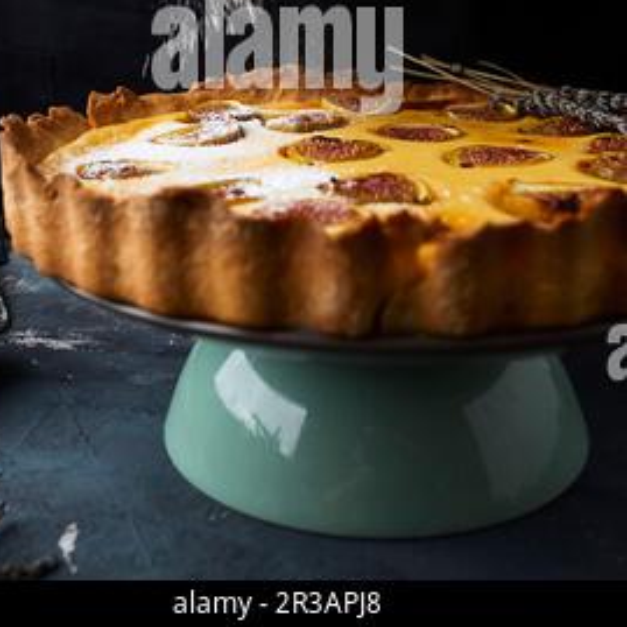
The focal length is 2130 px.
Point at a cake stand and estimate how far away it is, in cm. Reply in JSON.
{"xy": [376, 425], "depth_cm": 86.6}
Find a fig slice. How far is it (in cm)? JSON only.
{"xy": [546, 199], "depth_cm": 86.4}
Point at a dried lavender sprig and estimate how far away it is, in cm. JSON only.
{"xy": [8, 572], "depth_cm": 80.6}
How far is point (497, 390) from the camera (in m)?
0.884
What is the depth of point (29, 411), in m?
0.944
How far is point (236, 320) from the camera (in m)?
0.827
